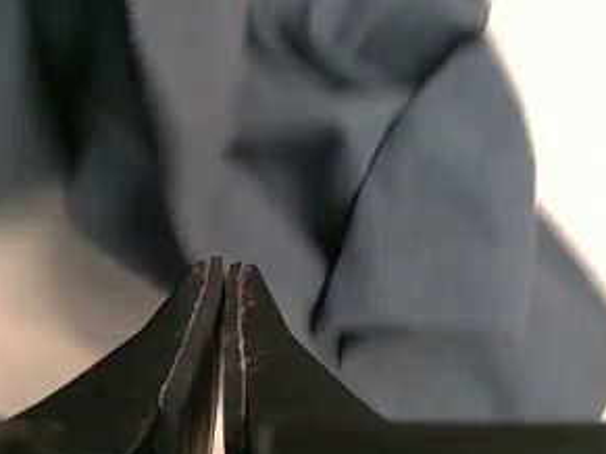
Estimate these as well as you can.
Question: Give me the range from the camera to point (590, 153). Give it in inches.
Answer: 13.0

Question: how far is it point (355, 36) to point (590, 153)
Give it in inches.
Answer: 4.8

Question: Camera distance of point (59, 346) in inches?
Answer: 10.8

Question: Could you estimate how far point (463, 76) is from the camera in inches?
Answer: 10.1

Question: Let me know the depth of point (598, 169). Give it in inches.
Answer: 13.0

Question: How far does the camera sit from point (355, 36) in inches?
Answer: 10.5

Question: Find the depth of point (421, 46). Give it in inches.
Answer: 10.5

